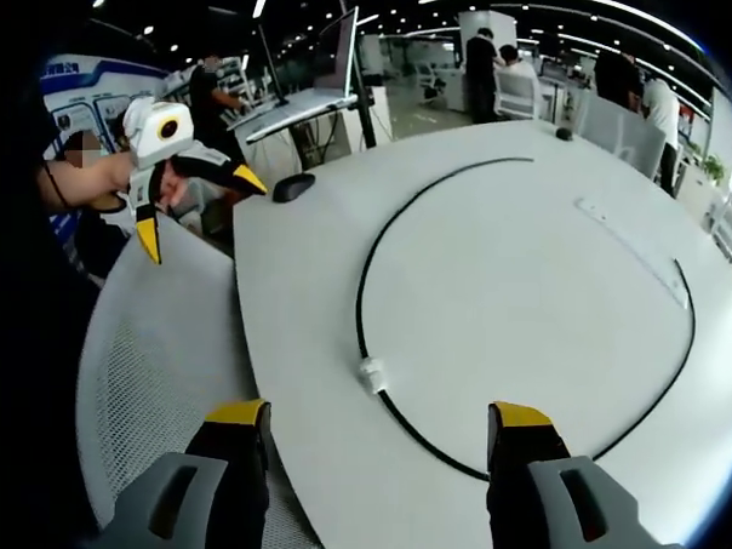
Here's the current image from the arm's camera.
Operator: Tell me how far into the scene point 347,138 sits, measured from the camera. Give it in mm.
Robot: 1881 millimetres.
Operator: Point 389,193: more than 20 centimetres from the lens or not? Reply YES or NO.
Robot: YES.
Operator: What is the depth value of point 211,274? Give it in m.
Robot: 0.339 metres from the camera.
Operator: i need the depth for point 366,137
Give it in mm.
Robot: 709 millimetres, roughly.
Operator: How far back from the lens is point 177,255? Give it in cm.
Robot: It's 29.3 centimetres away.
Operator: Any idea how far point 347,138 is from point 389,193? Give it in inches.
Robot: 68.8 inches or so.
